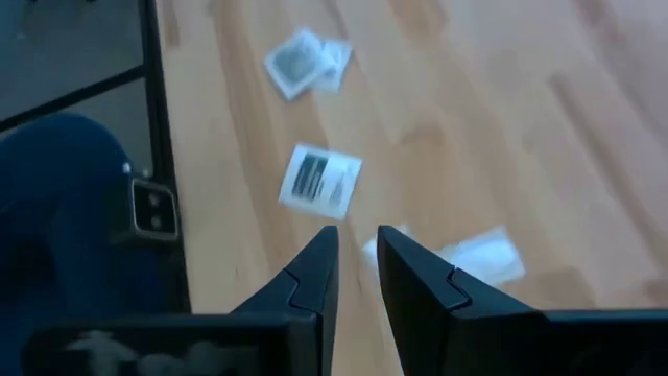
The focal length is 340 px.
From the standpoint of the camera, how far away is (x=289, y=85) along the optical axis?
0.305m

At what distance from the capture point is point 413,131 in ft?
0.887

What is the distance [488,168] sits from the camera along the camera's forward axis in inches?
9.84

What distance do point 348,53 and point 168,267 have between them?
238 millimetres

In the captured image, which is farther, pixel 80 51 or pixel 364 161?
pixel 80 51

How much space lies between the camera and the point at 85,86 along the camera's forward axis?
155.0 cm

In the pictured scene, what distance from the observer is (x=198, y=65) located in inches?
13.22

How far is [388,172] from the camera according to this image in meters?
0.264

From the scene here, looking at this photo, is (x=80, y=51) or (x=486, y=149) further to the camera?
(x=80, y=51)

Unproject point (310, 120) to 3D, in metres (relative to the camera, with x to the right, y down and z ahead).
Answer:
(-0.019, -0.056, 0.292)

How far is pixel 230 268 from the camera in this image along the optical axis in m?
0.268

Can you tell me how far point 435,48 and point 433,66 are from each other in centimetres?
1.8

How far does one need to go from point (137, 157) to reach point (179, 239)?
10.1 centimetres

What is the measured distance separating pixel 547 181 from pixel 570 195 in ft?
0.056

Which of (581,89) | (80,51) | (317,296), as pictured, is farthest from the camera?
(80,51)

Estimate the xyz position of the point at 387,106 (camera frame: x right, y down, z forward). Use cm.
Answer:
(4.5, -6.6, 28.1)

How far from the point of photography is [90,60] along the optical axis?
1593 millimetres
